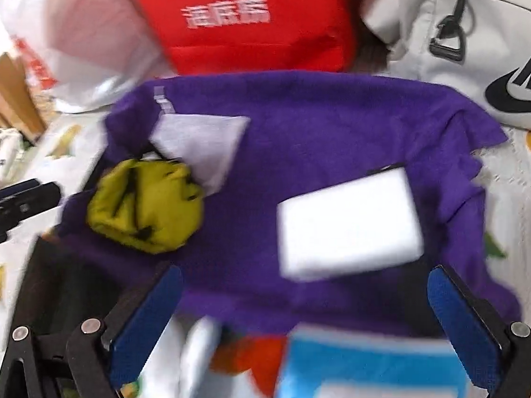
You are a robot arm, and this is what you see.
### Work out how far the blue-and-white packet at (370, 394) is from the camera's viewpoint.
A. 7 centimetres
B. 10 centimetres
B. 10 centimetres

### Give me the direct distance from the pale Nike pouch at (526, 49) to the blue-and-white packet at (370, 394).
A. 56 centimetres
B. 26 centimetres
B. 26 centimetres

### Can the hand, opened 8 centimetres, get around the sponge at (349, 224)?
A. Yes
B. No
A. Yes

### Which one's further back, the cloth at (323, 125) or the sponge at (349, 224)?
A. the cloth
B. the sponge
A. the cloth

